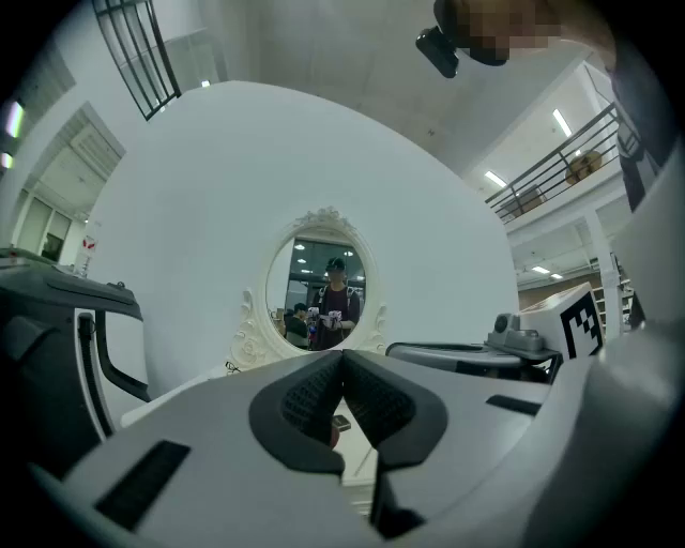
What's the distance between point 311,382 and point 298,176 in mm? 968 mm.
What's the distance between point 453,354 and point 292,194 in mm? 885 mm.
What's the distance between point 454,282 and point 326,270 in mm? 778 mm.
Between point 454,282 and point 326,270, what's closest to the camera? Point 326,270.
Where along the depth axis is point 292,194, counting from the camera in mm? 770 mm.
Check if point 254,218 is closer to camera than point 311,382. No.
